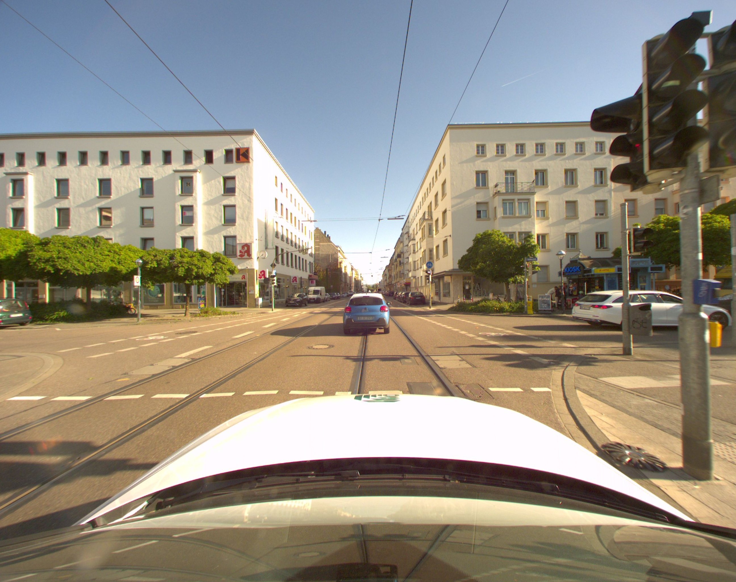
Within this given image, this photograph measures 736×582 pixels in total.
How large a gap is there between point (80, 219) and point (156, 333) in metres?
27.5

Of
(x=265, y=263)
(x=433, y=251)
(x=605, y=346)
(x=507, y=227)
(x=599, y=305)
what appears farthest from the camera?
(x=433, y=251)

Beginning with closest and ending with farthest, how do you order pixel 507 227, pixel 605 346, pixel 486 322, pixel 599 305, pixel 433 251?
pixel 605 346 < pixel 599 305 < pixel 486 322 < pixel 507 227 < pixel 433 251

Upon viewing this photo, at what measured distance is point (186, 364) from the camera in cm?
628

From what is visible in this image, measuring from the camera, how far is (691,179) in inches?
91.3

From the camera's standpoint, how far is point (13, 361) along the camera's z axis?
7106mm

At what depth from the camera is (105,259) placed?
18296 mm

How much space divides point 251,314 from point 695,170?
73.7ft

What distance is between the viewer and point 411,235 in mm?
56474

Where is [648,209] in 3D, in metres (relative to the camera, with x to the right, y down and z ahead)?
(27.56, -7.85, 27.62)

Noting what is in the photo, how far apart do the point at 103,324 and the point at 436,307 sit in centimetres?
2356

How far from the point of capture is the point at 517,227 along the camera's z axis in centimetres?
2687

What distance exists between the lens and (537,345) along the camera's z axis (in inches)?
294

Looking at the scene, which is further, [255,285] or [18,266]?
[255,285]

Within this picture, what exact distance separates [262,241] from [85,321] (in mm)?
15387

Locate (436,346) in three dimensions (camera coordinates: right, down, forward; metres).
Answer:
(1.73, 1.55, 7.54)

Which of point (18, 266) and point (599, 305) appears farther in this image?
point (18, 266)

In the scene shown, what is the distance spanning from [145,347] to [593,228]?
117 feet

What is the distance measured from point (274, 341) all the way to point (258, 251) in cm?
2236

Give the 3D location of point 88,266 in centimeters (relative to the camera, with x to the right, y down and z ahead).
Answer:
(-1799, -139, 1741)

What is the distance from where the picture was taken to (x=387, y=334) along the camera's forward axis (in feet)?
32.0

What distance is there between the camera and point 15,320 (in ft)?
51.8

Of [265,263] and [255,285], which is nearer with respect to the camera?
[255,285]
